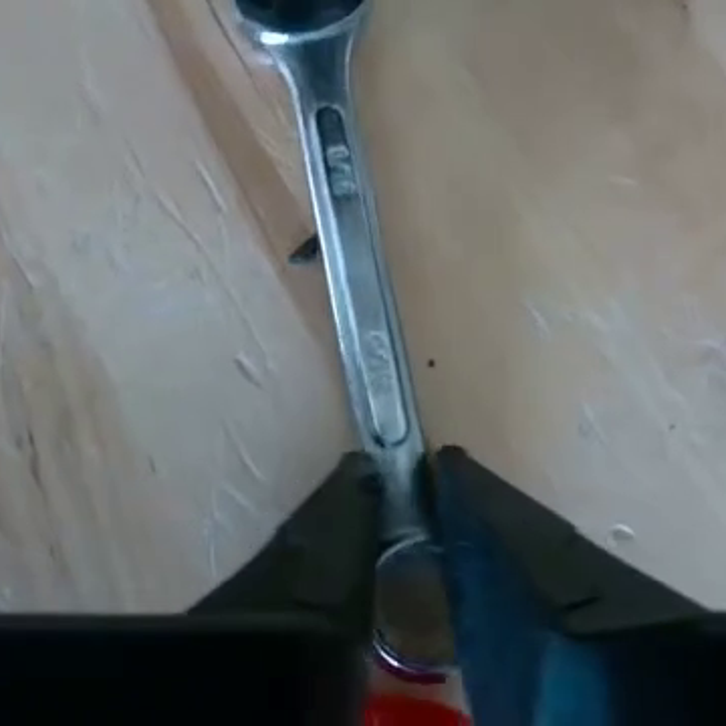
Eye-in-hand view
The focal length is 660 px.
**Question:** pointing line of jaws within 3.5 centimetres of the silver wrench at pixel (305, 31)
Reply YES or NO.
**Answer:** NO

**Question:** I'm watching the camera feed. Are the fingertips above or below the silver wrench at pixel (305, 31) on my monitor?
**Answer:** Below.

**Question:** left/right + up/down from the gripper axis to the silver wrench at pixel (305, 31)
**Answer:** 1.7 centimetres left / 6.9 centimetres up.

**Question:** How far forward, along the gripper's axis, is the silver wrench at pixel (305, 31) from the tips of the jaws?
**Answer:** 0.9 centimetres forward.

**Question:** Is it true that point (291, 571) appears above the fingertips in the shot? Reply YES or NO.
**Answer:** NO.

